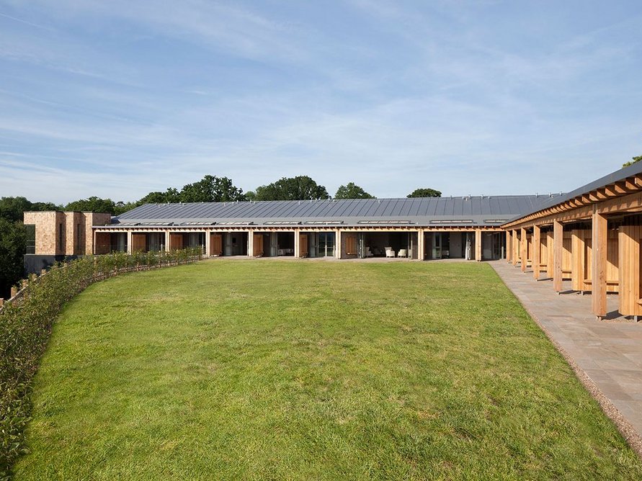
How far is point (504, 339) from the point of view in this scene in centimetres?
792

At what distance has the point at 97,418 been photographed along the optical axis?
5078 mm

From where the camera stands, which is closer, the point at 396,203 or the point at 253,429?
the point at 253,429

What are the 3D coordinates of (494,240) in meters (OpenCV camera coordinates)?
(13.81, 0.04, 33.17)

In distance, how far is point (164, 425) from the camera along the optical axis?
190 inches

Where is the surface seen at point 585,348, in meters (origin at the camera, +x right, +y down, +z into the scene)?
(4.55, 1.87, 7.16)

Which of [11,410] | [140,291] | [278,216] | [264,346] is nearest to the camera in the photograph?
[11,410]

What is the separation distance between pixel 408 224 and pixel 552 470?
29.5m

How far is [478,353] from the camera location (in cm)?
704

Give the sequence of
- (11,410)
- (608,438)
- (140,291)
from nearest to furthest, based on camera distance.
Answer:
(608,438) < (11,410) < (140,291)

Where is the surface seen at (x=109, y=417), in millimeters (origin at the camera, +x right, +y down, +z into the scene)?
(-2548, 2139, 5080)

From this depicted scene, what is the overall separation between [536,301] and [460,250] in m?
22.8

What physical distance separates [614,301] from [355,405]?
10526mm

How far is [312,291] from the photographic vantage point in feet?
46.9

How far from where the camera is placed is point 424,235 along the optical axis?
33178mm

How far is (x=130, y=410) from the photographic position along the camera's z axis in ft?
17.1

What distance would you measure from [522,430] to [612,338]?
4805mm

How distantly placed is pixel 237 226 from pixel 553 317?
2961 centimetres

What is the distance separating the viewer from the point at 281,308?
11.2 meters

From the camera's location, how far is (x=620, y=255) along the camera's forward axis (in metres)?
9.70

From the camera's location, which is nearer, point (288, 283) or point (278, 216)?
point (288, 283)

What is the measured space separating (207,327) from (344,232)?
26421mm

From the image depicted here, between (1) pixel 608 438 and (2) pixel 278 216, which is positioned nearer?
(1) pixel 608 438
